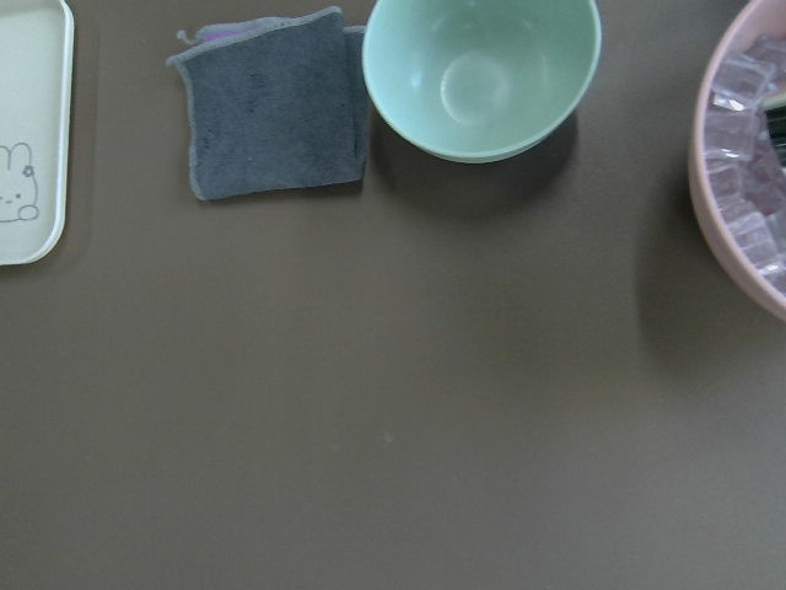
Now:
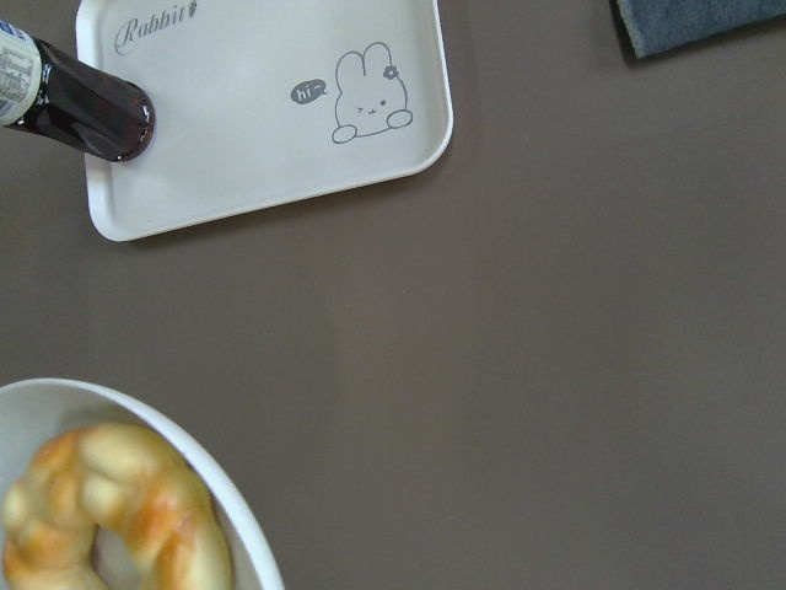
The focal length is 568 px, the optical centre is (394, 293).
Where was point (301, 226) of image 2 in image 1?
out of view
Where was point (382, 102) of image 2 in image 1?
[17, 195]
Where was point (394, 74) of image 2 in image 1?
[31, 173]
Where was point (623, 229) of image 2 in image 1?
[171, 336]
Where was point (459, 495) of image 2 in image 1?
[19, 546]
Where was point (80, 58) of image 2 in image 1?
out of view
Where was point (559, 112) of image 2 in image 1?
[143, 231]
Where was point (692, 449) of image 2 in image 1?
[188, 523]
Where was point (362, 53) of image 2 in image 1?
[10, 149]
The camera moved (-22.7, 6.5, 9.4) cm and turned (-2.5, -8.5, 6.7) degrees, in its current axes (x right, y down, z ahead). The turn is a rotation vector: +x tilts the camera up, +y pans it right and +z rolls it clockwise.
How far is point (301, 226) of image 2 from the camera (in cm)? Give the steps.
Match in image 1: out of view, so can't triangulate
Estimated depth ≈ 40.7 cm
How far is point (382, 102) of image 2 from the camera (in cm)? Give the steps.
Match in image 1: (17, 195)
Lens distortion: small
Without the rotation = (17, 195) rotated by (2.5, 8.5, -6.7) degrees = (117, 215)
Shift in x = 117 − 382 = -265 px
Pixels from centre = 117 − 394 = -277 px
Depth = (focal length × move right − pixels from centre × move ahead) ÷ shift = (568 × (-22.7) − (-277) × 9.4) ÷ (-265) = (-12893.6 − (-2603.8)) ÷ (-265) = -10289.8 ÷ (-265) = 38.8 cm
